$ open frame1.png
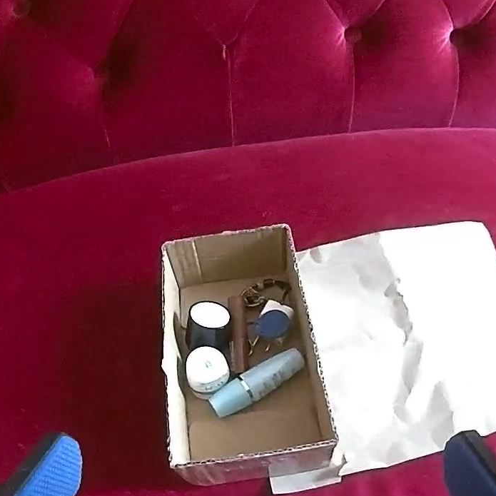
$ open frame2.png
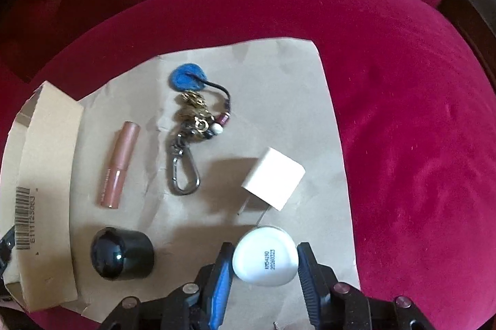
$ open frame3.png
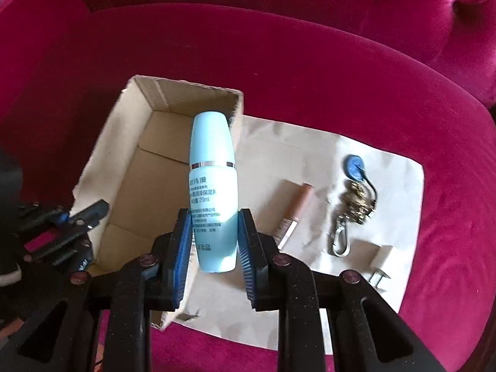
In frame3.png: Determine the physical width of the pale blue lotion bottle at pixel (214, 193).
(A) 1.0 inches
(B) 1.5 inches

(A)

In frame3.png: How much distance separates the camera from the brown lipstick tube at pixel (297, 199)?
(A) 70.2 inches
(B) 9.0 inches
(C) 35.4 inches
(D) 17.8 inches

(B)

